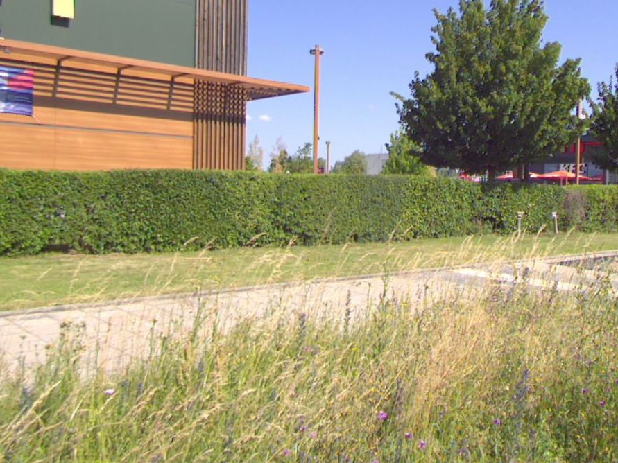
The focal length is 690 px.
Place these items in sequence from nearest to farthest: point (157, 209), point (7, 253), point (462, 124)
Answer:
point (7, 253)
point (157, 209)
point (462, 124)

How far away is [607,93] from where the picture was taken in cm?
2428

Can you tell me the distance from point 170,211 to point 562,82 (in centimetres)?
1047

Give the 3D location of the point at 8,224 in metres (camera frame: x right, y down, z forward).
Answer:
(-4.38, -0.11, 10.48)

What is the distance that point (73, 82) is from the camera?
16863 mm

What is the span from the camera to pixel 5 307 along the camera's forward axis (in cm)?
695

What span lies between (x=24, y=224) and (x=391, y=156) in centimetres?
3316

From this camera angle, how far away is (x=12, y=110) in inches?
634

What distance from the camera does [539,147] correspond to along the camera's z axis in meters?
17.0

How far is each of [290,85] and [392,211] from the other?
6.02 metres

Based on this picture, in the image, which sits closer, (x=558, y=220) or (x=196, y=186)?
(x=196, y=186)

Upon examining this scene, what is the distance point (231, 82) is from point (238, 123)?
44.1 inches

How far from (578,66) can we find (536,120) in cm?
231

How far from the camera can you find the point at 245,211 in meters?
12.8

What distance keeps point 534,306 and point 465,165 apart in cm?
1377

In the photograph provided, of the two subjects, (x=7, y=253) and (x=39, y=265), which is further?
(x=7, y=253)

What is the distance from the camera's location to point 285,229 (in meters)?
13.6

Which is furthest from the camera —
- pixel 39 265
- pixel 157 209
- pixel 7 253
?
pixel 157 209

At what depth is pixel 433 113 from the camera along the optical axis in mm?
17331

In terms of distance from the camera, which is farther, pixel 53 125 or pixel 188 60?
pixel 188 60

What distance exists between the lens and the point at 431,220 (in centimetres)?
1611

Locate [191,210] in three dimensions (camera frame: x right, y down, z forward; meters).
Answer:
(-2.01, -0.36, 12.14)

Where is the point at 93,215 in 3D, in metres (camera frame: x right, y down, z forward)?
(-3.41, -0.26, 11.24)
